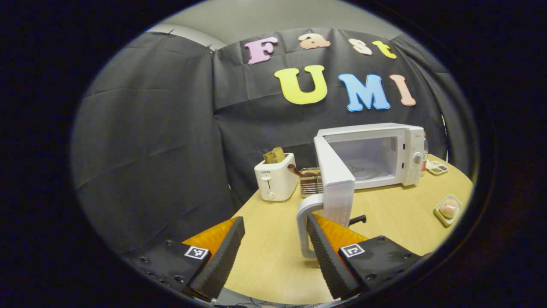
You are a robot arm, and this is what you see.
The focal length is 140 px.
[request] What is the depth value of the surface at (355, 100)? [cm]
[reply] 72.7
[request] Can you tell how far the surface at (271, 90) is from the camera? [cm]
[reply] 82.0
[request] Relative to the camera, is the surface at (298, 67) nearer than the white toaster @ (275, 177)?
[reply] no
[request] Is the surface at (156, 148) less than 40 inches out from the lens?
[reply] yes
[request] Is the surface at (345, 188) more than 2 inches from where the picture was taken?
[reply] yes
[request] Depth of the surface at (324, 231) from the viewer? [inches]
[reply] 4.0
